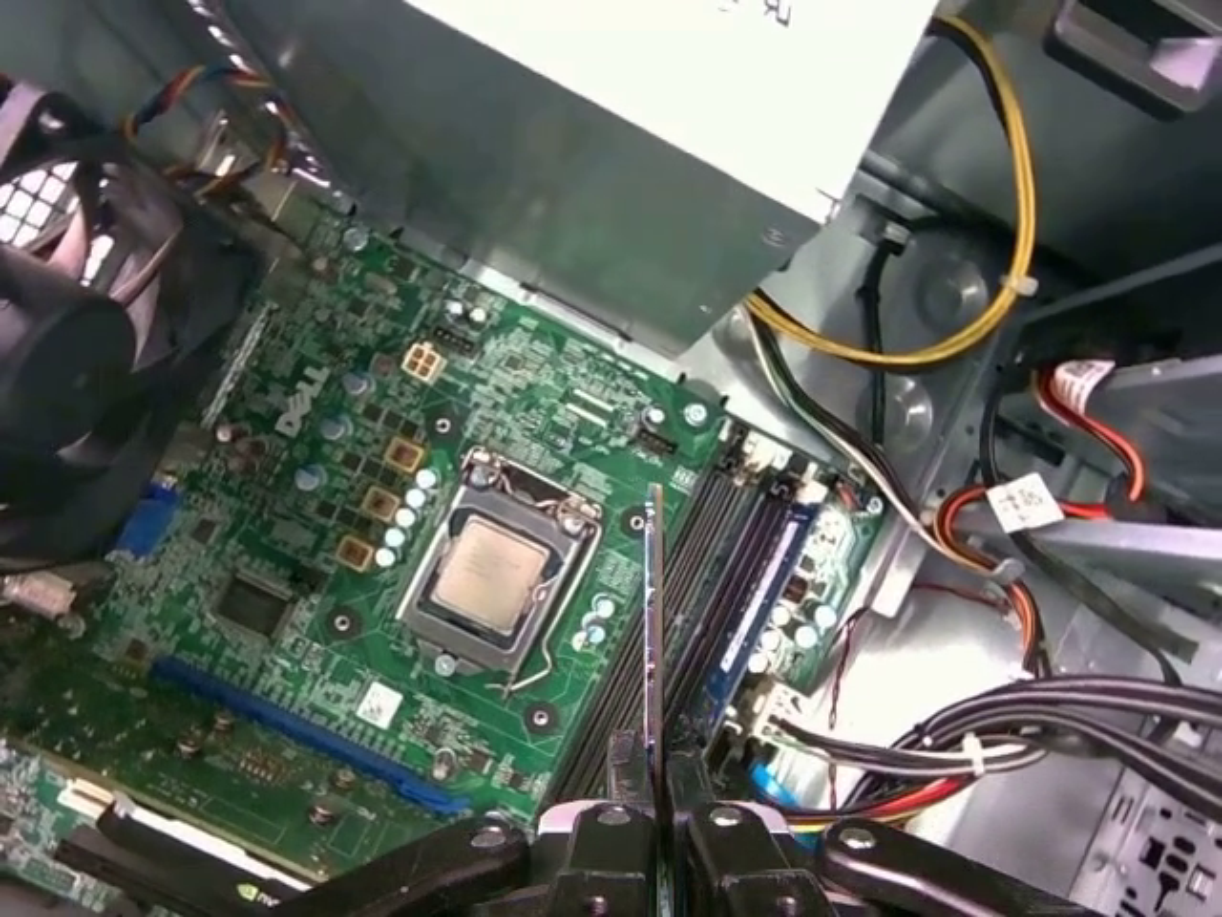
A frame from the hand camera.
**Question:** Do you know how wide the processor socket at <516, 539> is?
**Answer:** Edge to edge, the processor socket at <516, 539> spans 1.9 in.

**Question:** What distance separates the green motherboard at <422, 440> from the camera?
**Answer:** The depth at the green motherboard at <422, 440> is 10.3 in.

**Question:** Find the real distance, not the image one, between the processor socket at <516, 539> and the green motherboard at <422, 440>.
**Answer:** Taking depth into account, the processor socket at <516, 539> and the green motherboard at <422, 440> are 1.9 in apart.

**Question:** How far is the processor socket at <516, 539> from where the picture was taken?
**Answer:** The z-distance from the camera to the processor socket at <516, 539> is 10.2 in.

